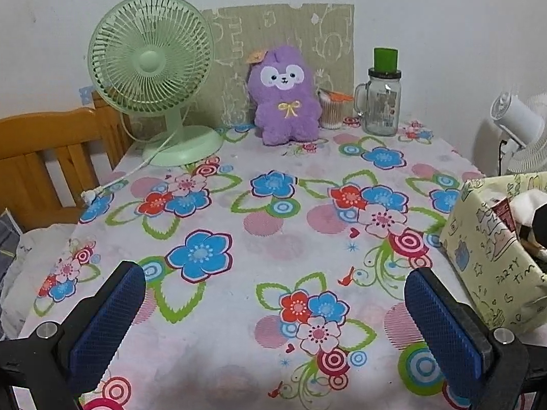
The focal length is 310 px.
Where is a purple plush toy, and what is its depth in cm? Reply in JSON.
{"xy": [279, 84], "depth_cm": 61.8}
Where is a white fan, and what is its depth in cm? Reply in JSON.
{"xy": [539, 125], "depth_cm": 62.7}
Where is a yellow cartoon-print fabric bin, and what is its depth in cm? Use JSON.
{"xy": [511, 293], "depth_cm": 19.9}
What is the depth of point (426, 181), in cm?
48.0
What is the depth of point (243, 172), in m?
0.544
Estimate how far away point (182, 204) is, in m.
0.469
